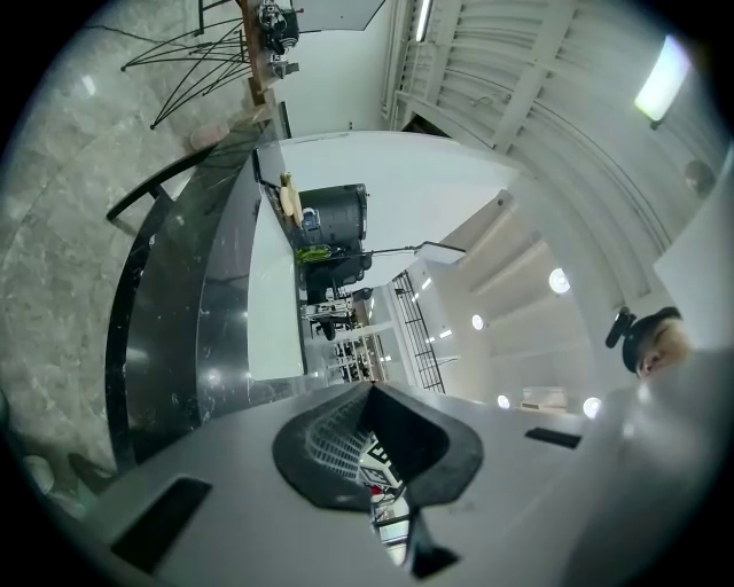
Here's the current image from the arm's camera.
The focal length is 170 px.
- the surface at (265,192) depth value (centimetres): 35.1
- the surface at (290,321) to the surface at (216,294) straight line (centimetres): 31.8
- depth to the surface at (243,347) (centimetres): 19.4
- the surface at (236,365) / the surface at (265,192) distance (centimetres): 39.7
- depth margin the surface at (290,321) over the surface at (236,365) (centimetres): 29.3
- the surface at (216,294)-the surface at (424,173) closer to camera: surface at (216,294)
